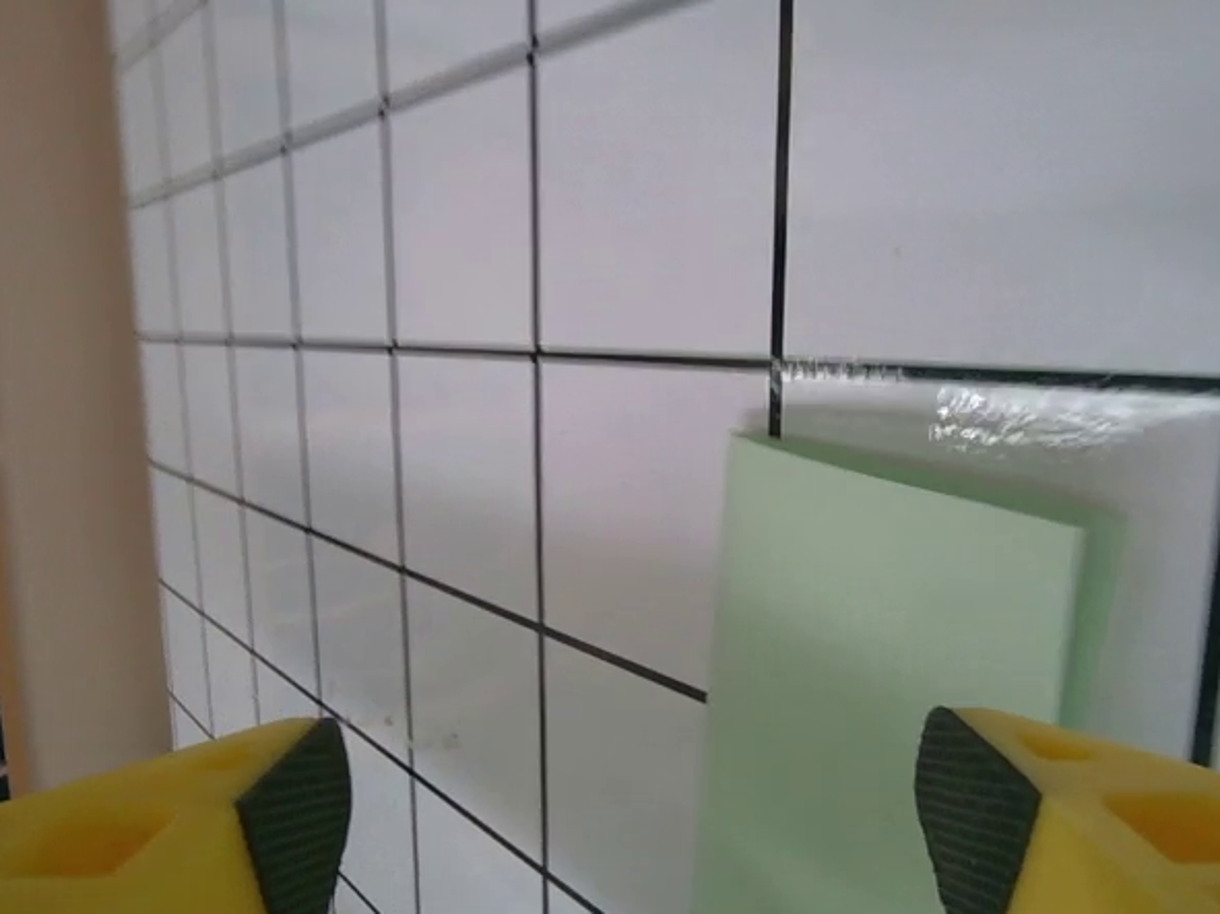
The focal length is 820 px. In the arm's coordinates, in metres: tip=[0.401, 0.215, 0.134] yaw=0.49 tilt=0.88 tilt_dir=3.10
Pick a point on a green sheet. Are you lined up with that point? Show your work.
Green sheet: at (892, 591)
Where the gripper would land, going straight down: (1025, 585)
Gap right in the image ≈ -0.031 m
Gap up in the image ≈ -0.006 m
Image right, in the arm's axes = (cos(yaw), sin(yaw)) = (cos(0.49), sin(0.49)) = (0.882, 0.471)
Image up, in the arm's axes = (-sin(yaw), cos(yaw)) = (-0.471, 0.882)
Move = gap right · image right + gap up · image up = -0.031 · (0.882, 0.471) + (-0.006) · (-0.471, 0.882) = (-0.025, -0.020) m
New position = tip + move = (0.401, 0.215) + (-0.025, -0.020) = (0.376, 0.195) m
Length of the move = √((-0.025)² + (-0.020)²) = 0.032 m
Lined up (within 0.02 m)? 0.032 ≥ 0.02, so no
